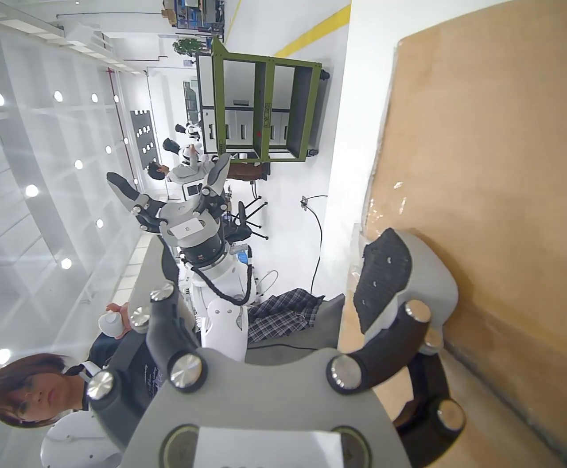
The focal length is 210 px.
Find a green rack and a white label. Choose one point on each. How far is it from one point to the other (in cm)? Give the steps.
Green rack: at (308, 73), depth ≈ 127.1 cm
White label: at (192, 226), depth ≈ 27.6 cm
Gap in the image plane ≈ 100.3 cm
Depth gap = 127.1 − 27.6 = 99.5 cm
Total distance = √(gap in the image plane² + depth gap²) = √(100.3² + 99.5²) = 141.3 cm
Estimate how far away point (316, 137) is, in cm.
160.0
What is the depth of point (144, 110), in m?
5.295
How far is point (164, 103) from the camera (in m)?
5.065
